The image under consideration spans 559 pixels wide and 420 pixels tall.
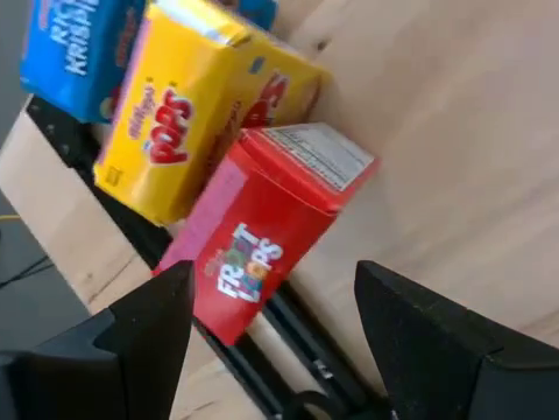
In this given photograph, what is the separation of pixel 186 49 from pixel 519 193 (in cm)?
18.1

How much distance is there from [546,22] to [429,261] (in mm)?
129

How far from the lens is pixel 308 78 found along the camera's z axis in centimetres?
19.1

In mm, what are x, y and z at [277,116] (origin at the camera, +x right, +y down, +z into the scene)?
(-1, -45, 183)

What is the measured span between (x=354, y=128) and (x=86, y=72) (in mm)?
145

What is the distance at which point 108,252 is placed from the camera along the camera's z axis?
30.9cm

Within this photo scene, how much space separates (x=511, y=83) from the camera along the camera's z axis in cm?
19.4

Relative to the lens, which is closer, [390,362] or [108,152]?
[390,362]

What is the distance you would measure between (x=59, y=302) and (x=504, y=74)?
5.350ft

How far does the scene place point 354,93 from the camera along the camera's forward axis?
219mm

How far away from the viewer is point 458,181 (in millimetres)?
212

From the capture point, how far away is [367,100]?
0.714 feet

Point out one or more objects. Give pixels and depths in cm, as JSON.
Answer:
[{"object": "yellow box", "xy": [176, 117], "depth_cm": 12.1}, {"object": "small red cardboard cereal box", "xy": [260, 239], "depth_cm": 12.5}]

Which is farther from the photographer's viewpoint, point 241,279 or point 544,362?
point 241,279

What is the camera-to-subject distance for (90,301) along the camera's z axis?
13.03 inches

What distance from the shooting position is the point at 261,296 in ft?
0.432

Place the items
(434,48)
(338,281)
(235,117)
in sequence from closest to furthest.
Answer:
1. (235,117)
2. (434,48)
3. (338,281)

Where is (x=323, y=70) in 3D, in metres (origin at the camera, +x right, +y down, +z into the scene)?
(0.023, -0.077, 0.212)
